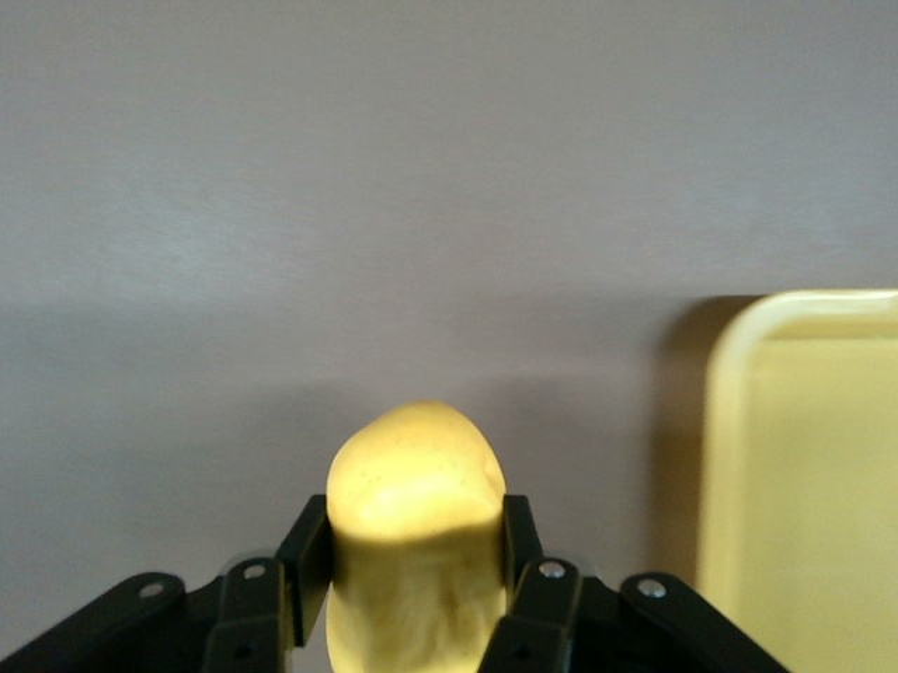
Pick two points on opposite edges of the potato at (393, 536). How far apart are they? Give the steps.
True size ≈ 4.3 cm
Edge pixels: (333, 536), (501, 536)
Apparent size = 501 - 333 = 168 px
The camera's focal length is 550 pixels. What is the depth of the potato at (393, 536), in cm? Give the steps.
Distance = focal length × true size / apparent size = 550 × 4.3 / 168 = 14.1 cm
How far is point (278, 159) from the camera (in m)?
0.241
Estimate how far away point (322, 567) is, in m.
0.140
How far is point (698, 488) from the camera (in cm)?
24.9
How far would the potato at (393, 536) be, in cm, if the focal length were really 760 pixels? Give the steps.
Distance = focal length × true size / apparent size = 760 × 4.3 / 168 = 19.5 cm
